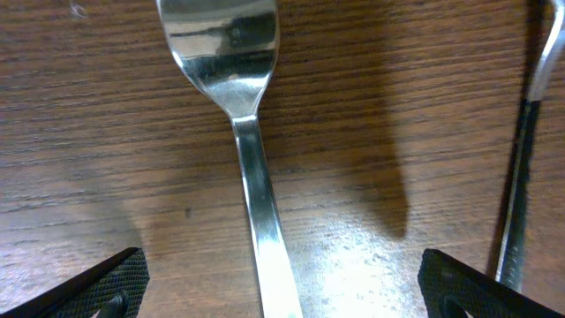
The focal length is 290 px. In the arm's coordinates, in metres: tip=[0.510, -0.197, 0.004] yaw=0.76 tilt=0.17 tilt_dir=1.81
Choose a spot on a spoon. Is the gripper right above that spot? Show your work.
Spoon: at (221, 31)
Spot straight below the gripper: (277, 247)
Gap right in the picture ≈ -0.015 m
Gap up in the picture ≈ 0.070 m
Picture right, in the arm's axes = (cos(yaw), sin(yaw)) = (cos(0.76), sin(0.76)) = (0.725, 0.689)
Picture up, in the arm's axes = (-sin(yaw), cos(yaw)) = (-0.689, 0.725)
Move = gap right × picture right + gap up × picture up = -0.015 × (0.725, 0.689) + 0.070 × (-0.689, 0.725) = (-0.059, 0.040) m
New position = tip + move = (0.510, -0.197) + (-0.059, 0.040) = (0.451, -0.157) m
Length of the move = √((-0.059)² + 0.040²) = 0.071 m
Lined up (within 0.02 m)? 0.071 ≥ 0.02, so no
